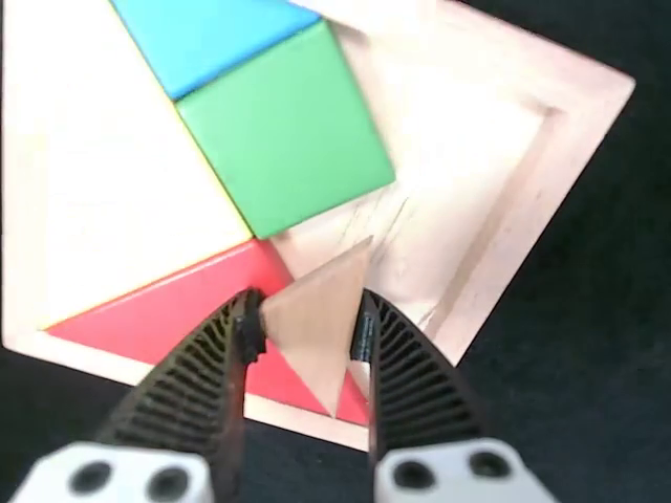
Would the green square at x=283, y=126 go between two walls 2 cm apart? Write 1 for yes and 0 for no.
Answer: 0
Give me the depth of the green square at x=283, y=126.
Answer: 9.9 cm
